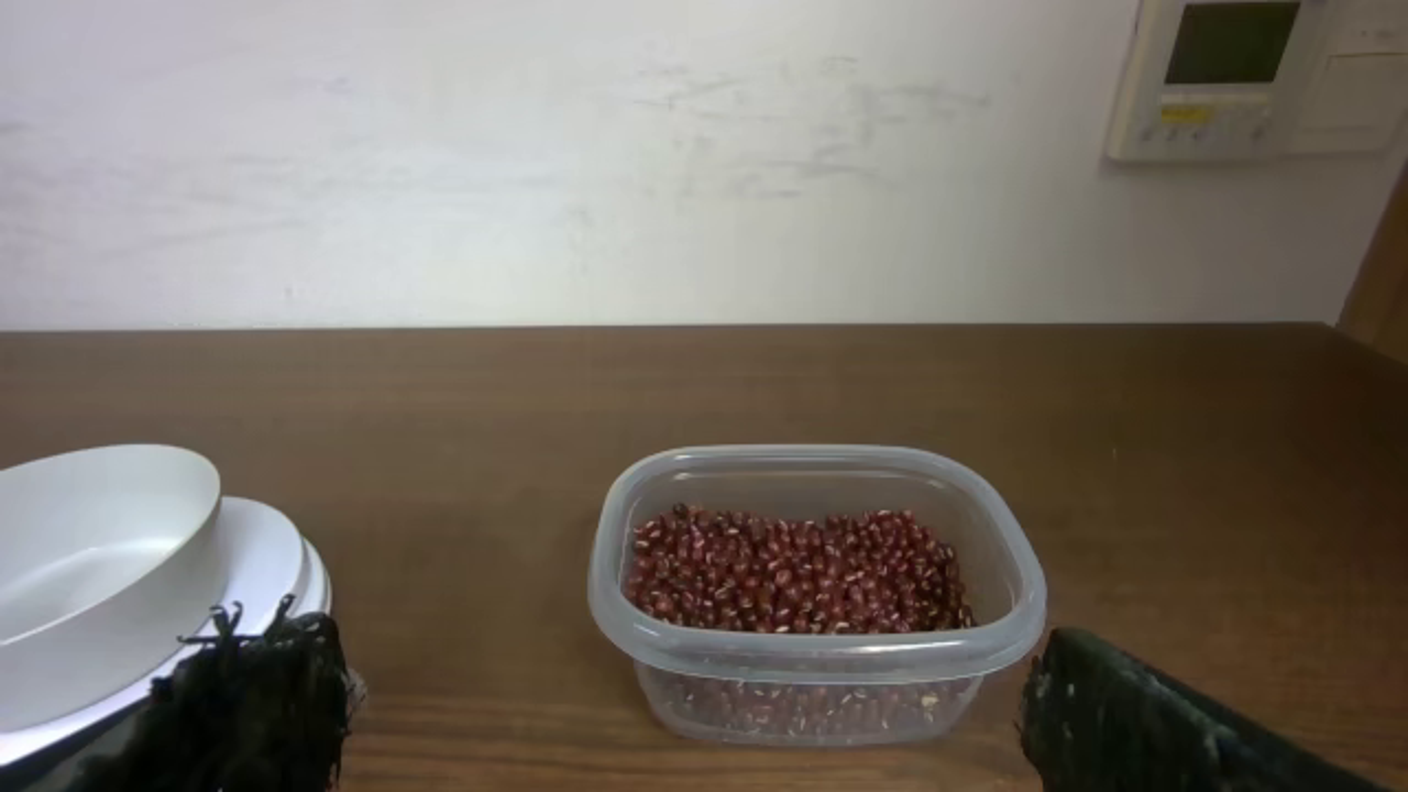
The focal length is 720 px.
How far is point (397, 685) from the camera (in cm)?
30.0
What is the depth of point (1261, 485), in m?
0.418
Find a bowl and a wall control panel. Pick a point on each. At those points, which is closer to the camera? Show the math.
Bowl: pixel (89, 540), depth ≈ 30.6 cm
Wall control panel: pixel (1255, 78), depth ≈ 52.4 cm
Compare the depths: 30.6 < 52.4
Closer: bowl
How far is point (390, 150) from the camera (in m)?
0.564
